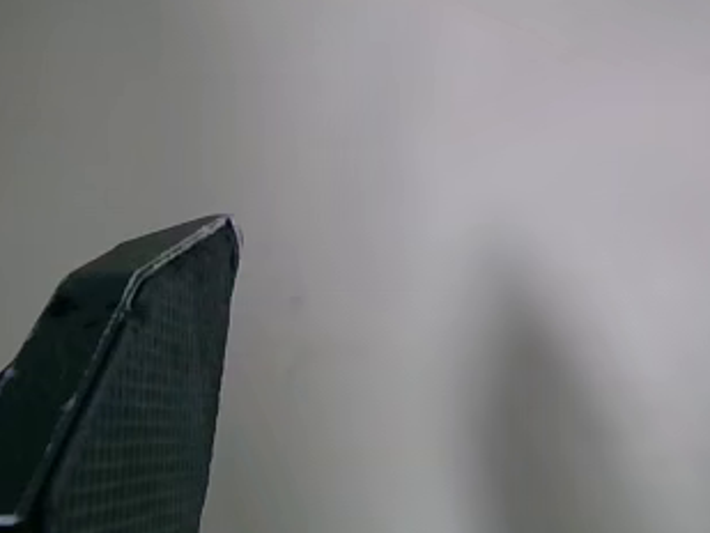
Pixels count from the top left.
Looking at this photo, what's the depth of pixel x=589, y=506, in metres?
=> Maybe 0.147 metres.
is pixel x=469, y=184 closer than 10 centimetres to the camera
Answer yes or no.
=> No.
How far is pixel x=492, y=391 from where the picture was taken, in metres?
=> Its depth is about 0.158 metres.
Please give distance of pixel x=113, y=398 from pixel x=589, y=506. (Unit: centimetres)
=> That's roughly 9.9 centimetres.
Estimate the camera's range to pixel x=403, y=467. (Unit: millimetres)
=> 153 millimetres, roughly.
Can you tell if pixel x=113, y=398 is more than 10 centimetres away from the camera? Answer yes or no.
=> No.
